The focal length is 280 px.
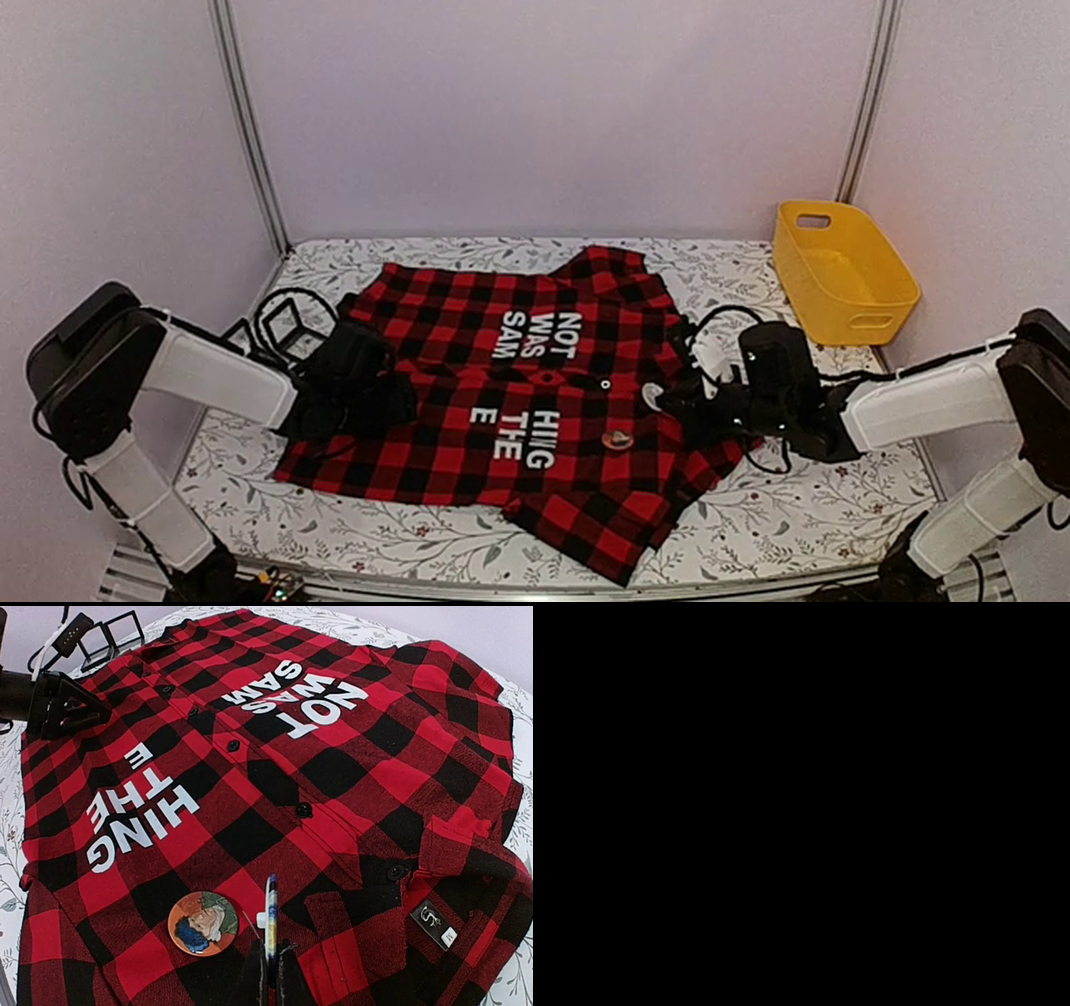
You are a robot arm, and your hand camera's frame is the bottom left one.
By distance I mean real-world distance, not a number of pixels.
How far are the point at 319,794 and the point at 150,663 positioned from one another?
37.6 centimetres

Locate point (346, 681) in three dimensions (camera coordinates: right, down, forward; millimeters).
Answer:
(88, -138, 290)

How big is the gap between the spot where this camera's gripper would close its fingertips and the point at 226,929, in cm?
7.4

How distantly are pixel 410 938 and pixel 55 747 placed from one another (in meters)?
0.45

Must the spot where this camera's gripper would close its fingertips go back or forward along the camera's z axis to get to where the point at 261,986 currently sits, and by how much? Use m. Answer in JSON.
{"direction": "back", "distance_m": 0.029}

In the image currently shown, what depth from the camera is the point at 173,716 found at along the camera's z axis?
0.30 m

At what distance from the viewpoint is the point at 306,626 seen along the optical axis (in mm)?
416

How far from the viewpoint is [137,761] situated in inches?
10.49

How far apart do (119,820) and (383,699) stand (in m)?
0.28

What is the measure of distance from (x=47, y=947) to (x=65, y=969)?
2.6cm

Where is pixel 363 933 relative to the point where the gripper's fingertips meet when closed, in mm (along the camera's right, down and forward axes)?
(50, 17, 43)

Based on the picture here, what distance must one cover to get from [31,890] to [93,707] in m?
0.21

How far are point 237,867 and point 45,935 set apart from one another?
0.17 meters

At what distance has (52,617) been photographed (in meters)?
0.41

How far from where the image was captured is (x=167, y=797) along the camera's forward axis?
0.23 metres

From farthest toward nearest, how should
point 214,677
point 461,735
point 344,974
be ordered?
point 214,677 → point 461,735 → point 344,974

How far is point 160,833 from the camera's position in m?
0.21

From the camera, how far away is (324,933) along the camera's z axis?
0.14 meters

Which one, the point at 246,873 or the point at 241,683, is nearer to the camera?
the point at 246,873

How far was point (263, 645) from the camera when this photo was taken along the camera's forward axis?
37.7 centimetres

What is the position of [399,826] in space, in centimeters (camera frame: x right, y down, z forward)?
(9.4, 1.6, 18.9)

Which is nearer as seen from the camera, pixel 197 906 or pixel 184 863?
pixel 197 906

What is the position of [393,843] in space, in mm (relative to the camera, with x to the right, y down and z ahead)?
(87, 27, 184)

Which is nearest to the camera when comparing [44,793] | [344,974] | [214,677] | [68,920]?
[344,974]

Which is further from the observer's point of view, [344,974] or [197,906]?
[197,906]

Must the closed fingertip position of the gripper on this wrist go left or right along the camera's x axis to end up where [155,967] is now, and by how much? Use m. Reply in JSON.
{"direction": "left", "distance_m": 0.069}

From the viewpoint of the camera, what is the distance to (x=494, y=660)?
0.31 meters
